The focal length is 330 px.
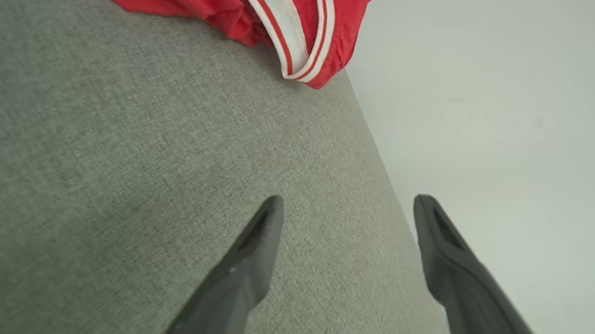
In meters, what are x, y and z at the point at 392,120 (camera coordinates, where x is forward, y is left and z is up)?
(0.553, -0.162, 0.079)

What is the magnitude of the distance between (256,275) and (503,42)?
0.527 meters

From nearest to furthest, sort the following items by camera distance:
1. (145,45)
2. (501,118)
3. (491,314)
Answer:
(491,314) < (145,45) < (501,118)

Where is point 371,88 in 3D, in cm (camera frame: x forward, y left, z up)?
(54.3, -12.3, 13.1)

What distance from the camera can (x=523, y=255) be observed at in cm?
57.1

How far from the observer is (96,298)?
11.7cm

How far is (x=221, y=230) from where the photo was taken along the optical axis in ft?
0.520

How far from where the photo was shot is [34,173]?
11.2 cm

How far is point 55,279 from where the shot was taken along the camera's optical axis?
4.33 inches

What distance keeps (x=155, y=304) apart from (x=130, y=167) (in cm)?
5.2

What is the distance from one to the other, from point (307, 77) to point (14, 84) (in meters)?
0.145

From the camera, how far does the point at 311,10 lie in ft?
0.625

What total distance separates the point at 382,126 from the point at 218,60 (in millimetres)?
424

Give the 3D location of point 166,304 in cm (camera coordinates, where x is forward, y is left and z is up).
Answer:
(13.3, 5.0, -5.3)

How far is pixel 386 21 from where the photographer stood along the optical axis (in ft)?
1.626

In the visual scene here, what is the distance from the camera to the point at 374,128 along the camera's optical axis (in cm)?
57.0

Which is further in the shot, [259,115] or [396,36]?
[396,36]

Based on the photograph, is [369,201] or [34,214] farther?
[369,201]

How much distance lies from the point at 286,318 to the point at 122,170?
0.108m

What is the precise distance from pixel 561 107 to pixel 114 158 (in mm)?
580

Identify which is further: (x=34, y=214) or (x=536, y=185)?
(x=536, y=185)

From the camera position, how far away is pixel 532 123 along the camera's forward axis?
0.480 meters

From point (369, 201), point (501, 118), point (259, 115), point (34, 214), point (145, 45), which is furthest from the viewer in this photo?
point (501, 118)
